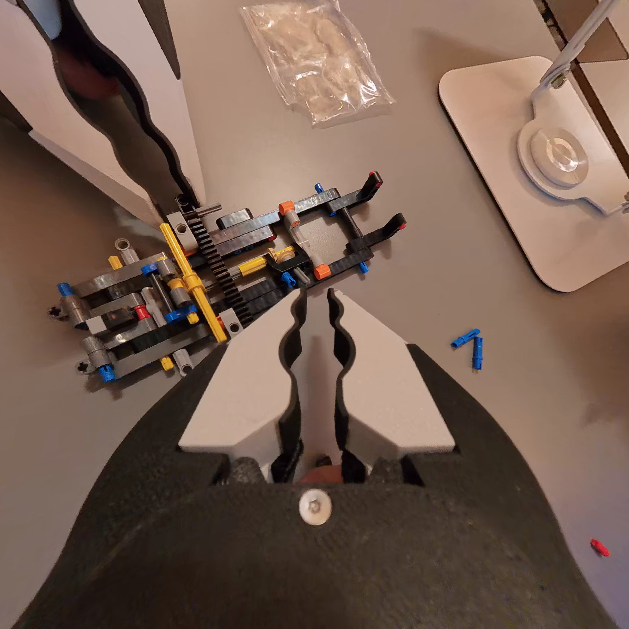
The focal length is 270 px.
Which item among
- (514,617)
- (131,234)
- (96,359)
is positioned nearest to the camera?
(514,617)

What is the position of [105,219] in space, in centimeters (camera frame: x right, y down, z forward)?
(-12.6, -5.8, 16.9)

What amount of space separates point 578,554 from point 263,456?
0.259 meters

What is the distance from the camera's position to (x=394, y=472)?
57 millimetres

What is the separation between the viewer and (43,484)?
0.136 meters

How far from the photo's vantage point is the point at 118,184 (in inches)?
5.38

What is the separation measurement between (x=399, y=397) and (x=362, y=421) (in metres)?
0.014

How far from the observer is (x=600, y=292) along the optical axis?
23.9cm

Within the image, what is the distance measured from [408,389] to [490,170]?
0.253 m

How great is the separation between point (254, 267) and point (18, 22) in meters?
0.126

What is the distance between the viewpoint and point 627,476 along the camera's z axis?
0.667ft

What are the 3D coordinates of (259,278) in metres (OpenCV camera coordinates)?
(-0.036, -0.023, 0.181)

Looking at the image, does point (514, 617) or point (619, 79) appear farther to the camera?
point (619, 79)

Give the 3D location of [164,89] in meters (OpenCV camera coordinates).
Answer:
(-0.073, -0.109, 0.136)

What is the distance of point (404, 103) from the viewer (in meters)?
0.239

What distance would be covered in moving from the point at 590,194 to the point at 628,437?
0.694 feet

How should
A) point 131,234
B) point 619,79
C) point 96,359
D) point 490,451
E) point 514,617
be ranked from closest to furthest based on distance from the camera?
point 514,617
point 490,451
point 96,359
point 131,234
point 619,79

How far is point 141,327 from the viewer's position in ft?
0.499

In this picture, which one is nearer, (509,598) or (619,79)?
(509,598)

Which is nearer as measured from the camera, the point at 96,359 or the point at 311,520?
the point at 311,520

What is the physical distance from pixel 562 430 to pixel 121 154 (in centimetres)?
36.5

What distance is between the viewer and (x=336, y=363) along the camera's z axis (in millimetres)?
179

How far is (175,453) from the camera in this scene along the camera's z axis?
0.202 feet
